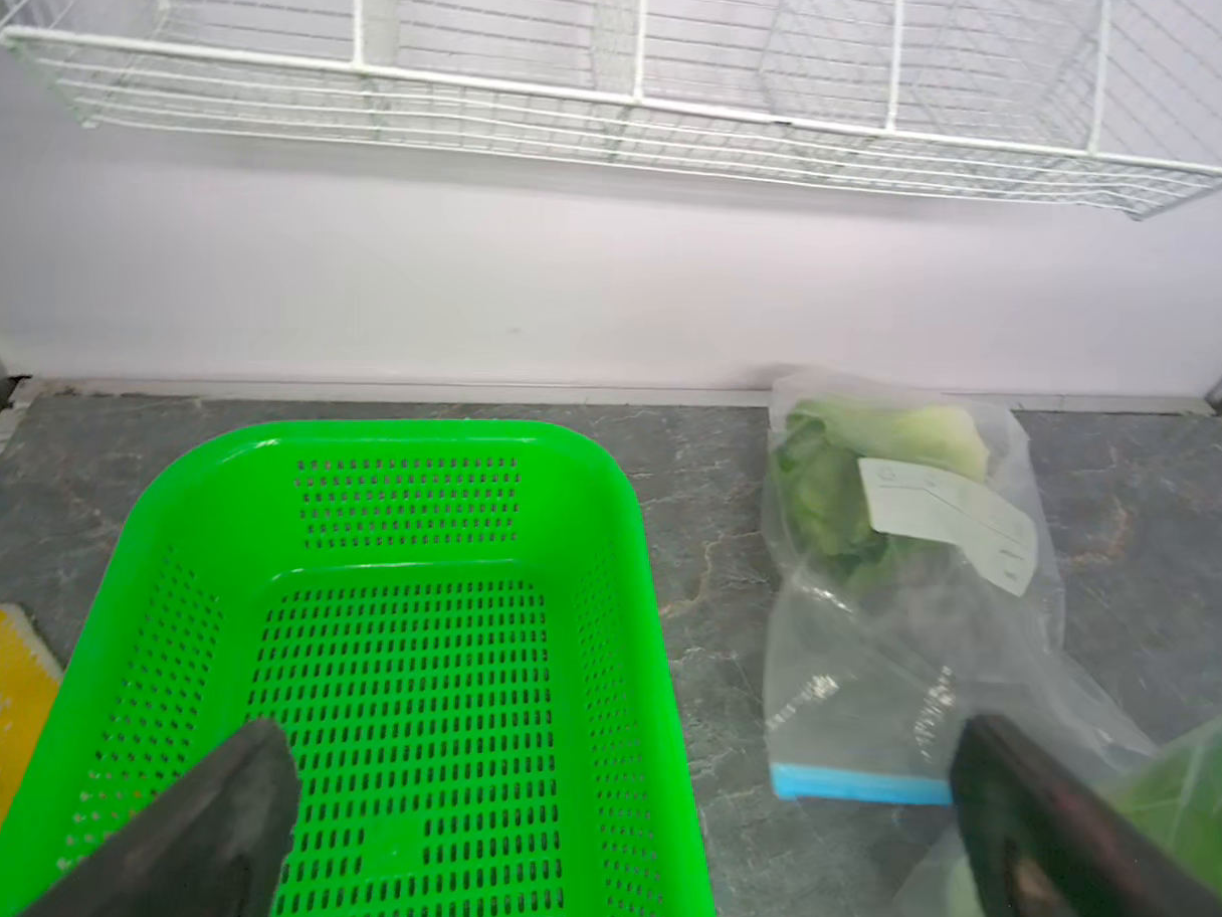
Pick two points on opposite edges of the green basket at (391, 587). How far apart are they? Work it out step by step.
Actual size ≈ 26.2 cm
Opposite edges: (55, 704), (674, 704)
Apparent size = 674 - 55 = 619 px
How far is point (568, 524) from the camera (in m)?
0.44
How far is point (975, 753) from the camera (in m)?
0.09
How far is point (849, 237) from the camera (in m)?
0.57
